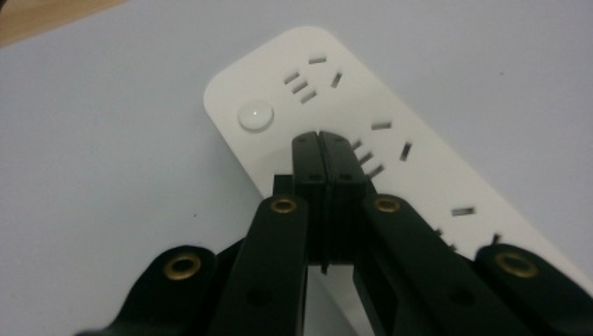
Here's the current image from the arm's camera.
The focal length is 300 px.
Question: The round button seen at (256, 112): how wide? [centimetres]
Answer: About 1.5cm.

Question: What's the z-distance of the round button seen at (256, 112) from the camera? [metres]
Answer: Roughly 0.126m from the viewpoint.

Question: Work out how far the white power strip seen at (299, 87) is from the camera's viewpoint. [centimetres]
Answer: Its depth is about 13.0cm.

